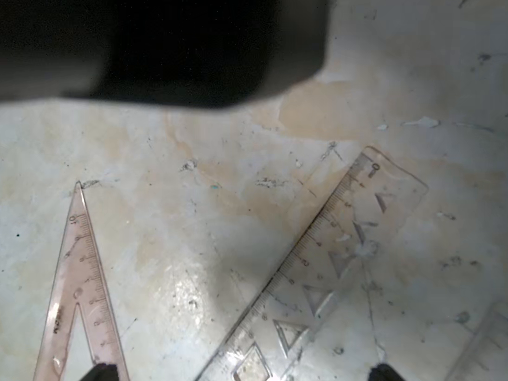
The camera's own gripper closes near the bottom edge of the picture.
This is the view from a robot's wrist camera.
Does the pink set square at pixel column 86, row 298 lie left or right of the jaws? Left
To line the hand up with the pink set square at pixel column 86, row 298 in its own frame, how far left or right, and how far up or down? Left: 0.076 meters and down: 0.021 meters
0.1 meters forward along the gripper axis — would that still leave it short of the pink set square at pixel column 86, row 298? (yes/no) No
